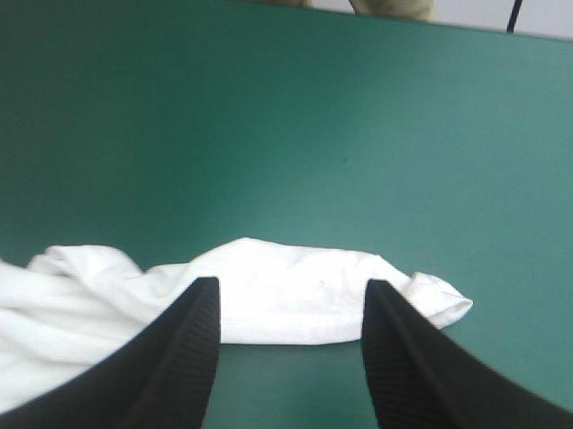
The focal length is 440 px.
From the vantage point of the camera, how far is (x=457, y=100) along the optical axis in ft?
1.143

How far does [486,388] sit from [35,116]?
410mm

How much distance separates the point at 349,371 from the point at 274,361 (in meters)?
0.050

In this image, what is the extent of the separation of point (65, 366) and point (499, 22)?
136.8 centimetres

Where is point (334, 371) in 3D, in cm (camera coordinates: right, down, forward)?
(3.2, 10.3, 30.0)

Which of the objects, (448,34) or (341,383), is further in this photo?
(448,34)

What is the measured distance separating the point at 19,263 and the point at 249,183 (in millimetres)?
183

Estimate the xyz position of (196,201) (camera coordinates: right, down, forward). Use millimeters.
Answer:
(-69, -11, 344)

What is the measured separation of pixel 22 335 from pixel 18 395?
0.128 feet

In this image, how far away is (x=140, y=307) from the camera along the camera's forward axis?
11.73 inches

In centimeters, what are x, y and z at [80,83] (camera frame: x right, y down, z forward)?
(-18.0, -11.5, 38.7)

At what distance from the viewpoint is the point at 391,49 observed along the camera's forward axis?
1.205ft

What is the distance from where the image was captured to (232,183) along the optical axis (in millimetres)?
346

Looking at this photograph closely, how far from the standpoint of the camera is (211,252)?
30.5 centimetres

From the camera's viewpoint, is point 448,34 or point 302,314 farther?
point 448,34

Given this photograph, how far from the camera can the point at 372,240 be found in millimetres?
322

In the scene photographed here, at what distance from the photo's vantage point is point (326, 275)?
0.305m

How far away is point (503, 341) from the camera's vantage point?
0.970ft

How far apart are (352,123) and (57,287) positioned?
9.67 inches

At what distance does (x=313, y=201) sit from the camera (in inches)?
13.22
